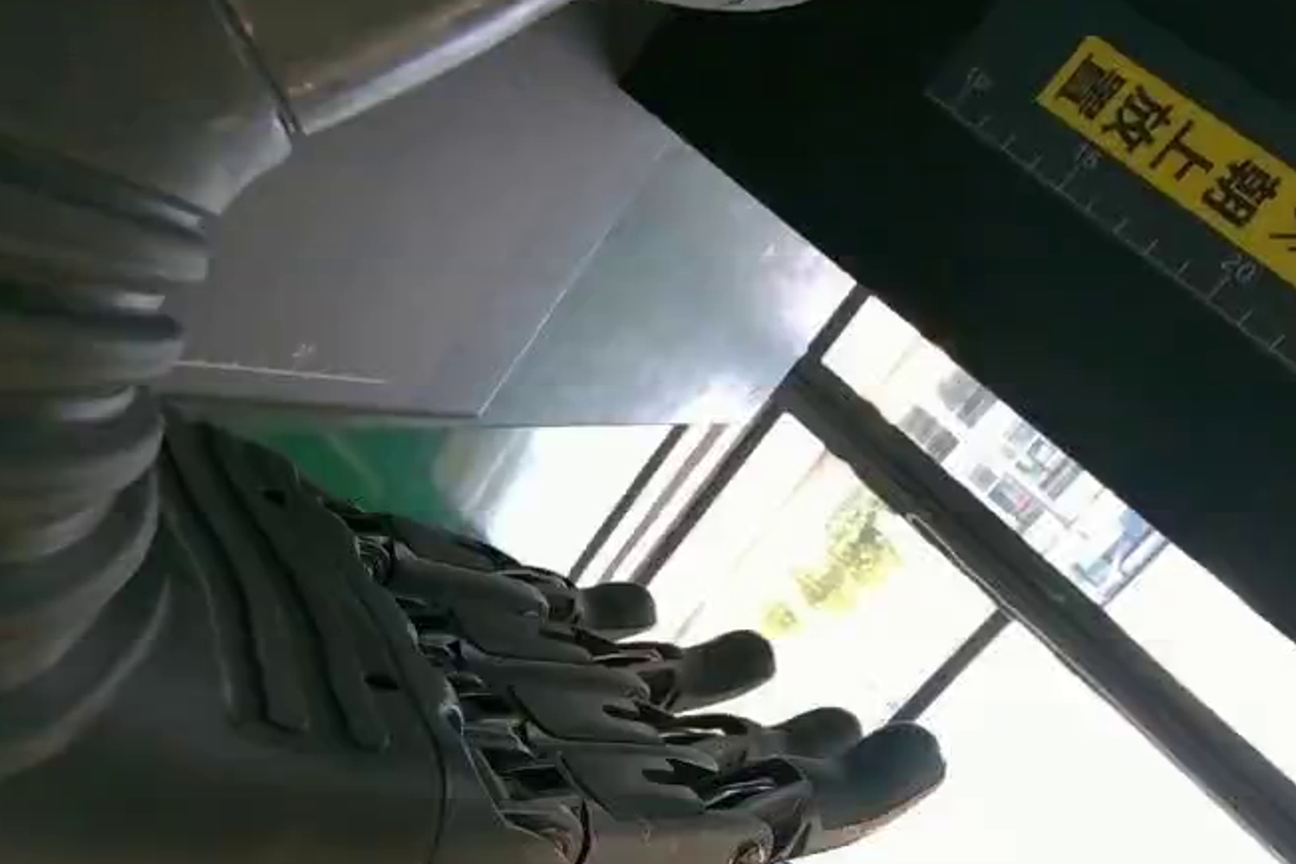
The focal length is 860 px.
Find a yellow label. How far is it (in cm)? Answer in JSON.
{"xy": [1181, 149], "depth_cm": 19.1}
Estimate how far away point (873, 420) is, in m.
2.882
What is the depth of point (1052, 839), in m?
2.586
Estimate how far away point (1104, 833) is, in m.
2.532
